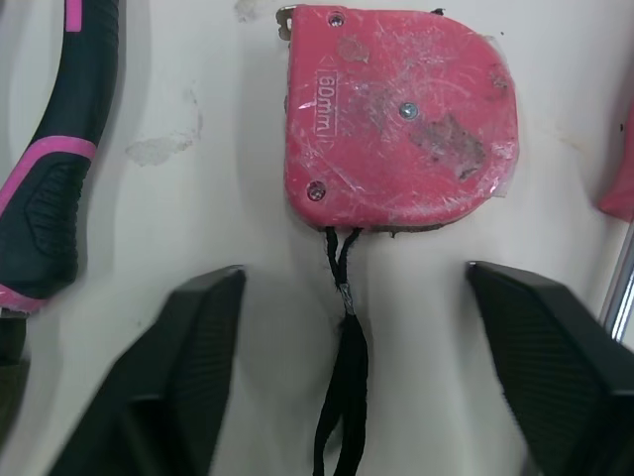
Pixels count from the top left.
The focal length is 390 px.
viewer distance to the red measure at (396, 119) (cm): 9.5
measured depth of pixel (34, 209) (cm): 9.6
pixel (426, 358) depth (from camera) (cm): 10.0
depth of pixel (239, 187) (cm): 11.0
